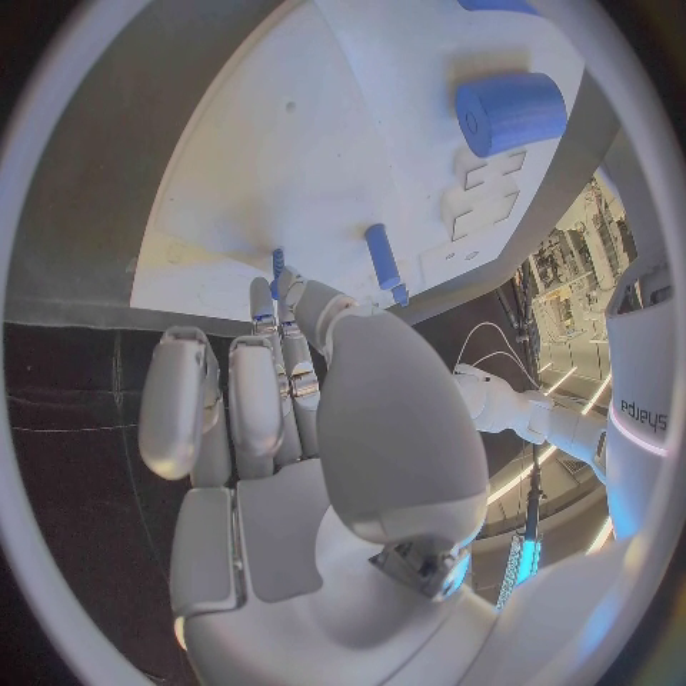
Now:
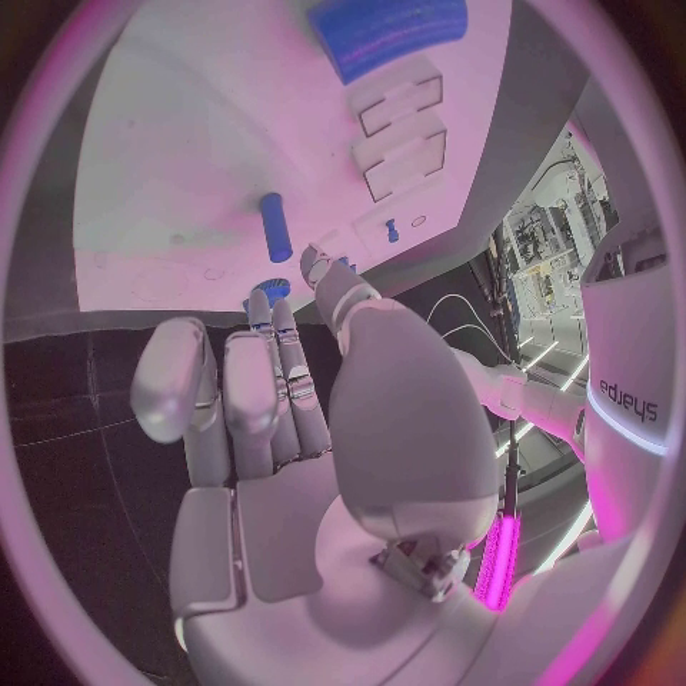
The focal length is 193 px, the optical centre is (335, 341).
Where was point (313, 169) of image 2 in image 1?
[411, 206]
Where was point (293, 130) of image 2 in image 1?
[411, 171]
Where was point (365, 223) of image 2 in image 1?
[430, 255]
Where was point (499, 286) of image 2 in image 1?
[524, 313]
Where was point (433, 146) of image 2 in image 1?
[506, 202]
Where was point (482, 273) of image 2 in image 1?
[508, 300]
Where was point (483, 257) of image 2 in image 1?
[510, 285]
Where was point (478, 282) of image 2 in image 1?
[504, 308]
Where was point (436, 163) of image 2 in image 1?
[504, 215]
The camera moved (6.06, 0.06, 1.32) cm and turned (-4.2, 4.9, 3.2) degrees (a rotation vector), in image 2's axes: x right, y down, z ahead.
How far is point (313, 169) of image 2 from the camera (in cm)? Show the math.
Same point in image 1: (411, 206)
Lens distortion: too large to triangulate
Depth by eye ≈ 11.8 cm
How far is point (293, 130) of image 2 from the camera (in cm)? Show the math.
Same point in image 1: (411, 171)
Lens distortion: too large to triangulate
Depth by eye ≈ 8.6 cm
